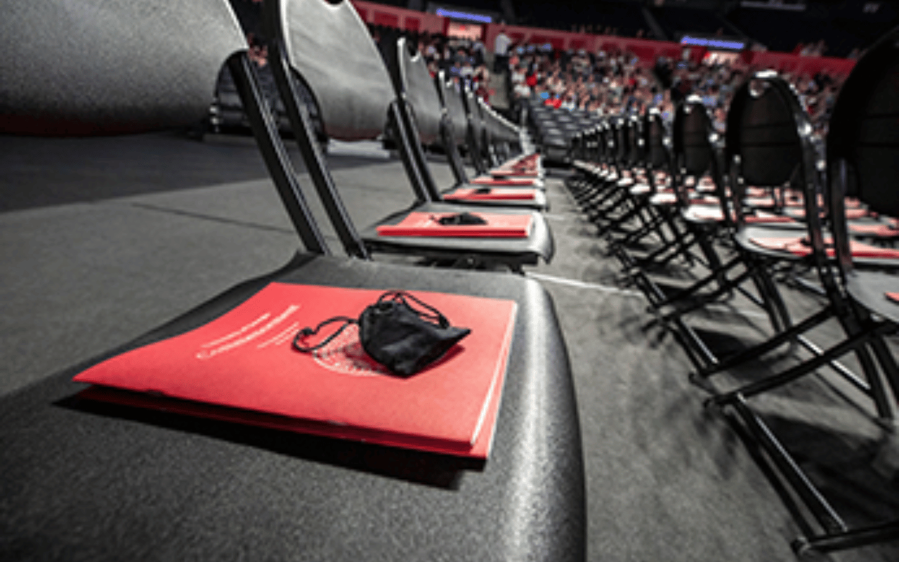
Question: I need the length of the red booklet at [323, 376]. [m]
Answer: 0.253 m, roughly.

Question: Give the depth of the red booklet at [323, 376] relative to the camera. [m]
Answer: It's 0.299 m away.

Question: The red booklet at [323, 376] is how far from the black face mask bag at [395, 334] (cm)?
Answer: About 5.2 cm apart.

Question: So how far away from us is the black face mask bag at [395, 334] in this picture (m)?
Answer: That's 0.317 m.

